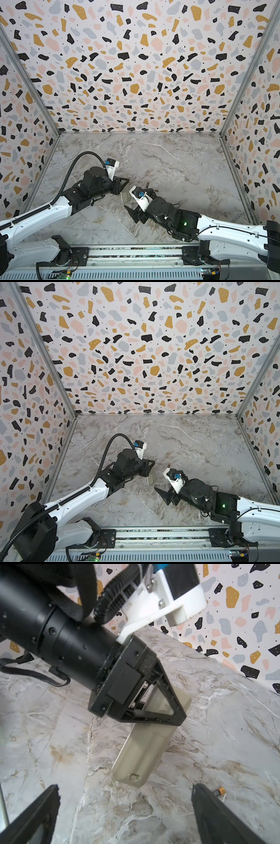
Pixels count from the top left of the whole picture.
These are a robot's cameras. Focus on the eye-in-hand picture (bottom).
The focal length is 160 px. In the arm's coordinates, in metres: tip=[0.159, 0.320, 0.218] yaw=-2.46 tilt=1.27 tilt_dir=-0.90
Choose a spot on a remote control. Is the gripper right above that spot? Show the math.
Remote control: pixel (143, 748)
Spot straight below the gripper: (120, 842)
Error right in the image ≈ 0.024 m
Error up in the image ≈ 0.065 m
Image right, in the arm's axes = (cos(yaw), sin(yaw)) = (cos(-2.46), sin(-2.46)) = (-0.777, -0.630)
Image up, in the arm's axes = (-sin(yaw), cos(yaw)) = (0.630, -0.777)
Move = error right * image right + error up * image up = 0.024 * (-0.777, -0.630) + 0.065 * (0.630, -0.777) = (0.022, -0.066) m
New position = tip + move = (0.159, 0.320) + (0.022, -0.066) = (0.181, 0.254) m
Distance to move = sqrt(0.022^2 + (-0.066)^2) = 0.070 m
Lined up (within 0.02 m)? 0.070 >= 0.02, so no
